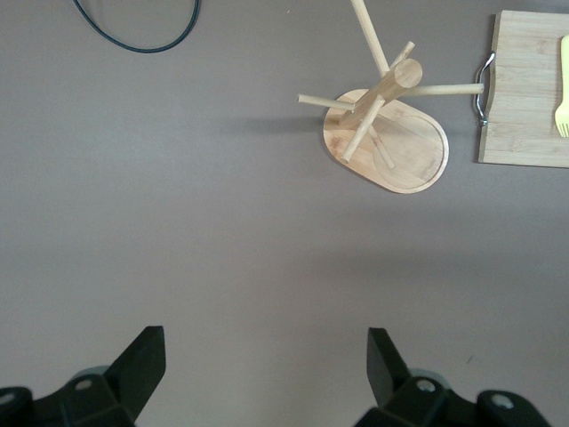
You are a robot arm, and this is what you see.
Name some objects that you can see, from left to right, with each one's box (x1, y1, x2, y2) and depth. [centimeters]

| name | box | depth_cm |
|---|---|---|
| wooden mug rack | [298, 0, 484, 193] | 57.3 |
| wooden cutting board | [479, 11, 569, 167] | 55.8 |

